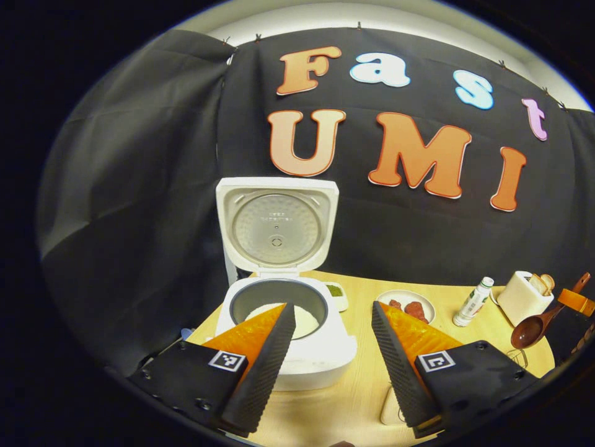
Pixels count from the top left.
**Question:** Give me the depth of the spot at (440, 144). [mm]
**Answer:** Approximately 498 mm

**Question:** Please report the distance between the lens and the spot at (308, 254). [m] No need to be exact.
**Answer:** Approximately 0.47 m

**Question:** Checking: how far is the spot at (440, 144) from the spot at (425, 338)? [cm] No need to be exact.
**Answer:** Approximately 71 cm

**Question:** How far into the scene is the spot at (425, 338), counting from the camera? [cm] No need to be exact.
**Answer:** Approximately 7 cm

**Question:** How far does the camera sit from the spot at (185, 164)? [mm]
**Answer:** Approximately 729 mm

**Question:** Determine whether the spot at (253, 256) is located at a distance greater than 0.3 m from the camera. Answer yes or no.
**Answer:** Yes

